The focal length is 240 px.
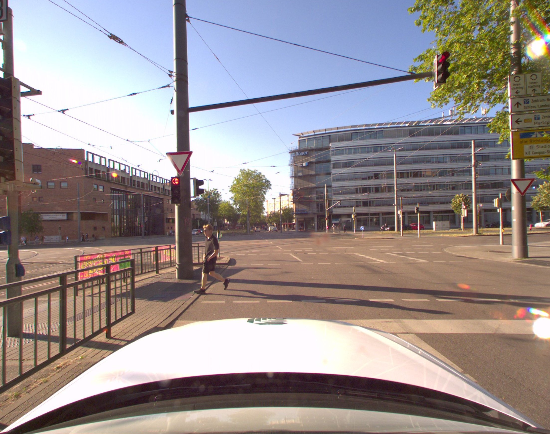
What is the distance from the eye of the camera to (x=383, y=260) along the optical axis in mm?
10962

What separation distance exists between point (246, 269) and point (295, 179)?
58276mm

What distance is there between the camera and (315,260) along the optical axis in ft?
36.2

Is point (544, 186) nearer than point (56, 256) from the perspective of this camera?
No

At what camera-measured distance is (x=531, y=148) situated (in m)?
10.6

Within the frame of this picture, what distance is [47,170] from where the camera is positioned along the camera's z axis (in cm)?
5038

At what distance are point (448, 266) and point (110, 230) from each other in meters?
69.4

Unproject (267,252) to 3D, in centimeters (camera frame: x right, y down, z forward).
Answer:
(-53, 220, 1513)

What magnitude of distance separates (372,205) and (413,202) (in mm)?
9243

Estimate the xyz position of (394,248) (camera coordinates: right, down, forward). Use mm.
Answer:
(7839, 2058, 16232)

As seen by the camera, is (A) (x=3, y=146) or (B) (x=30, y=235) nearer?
(A) (x=3, y=146)

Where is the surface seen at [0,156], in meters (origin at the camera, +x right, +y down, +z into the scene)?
(-3.69, -0.80, 3.09)

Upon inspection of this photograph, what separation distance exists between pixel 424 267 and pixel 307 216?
55211 millimetres

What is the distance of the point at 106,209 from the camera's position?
57.9 meters

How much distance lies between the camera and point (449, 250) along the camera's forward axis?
14.8 metres

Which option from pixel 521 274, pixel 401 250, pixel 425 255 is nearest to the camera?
pixel 521 274

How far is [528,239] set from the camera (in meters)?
19.9

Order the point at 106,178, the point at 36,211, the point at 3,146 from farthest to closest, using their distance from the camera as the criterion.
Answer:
the point at 106,178
the point at 36,211
the point at 3,146

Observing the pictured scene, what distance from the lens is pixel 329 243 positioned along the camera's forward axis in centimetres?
2035

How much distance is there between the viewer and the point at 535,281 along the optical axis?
22.0ft

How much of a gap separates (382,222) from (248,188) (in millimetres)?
35944

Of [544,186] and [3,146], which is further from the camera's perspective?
[544,186]

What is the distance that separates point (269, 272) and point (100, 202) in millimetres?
63641
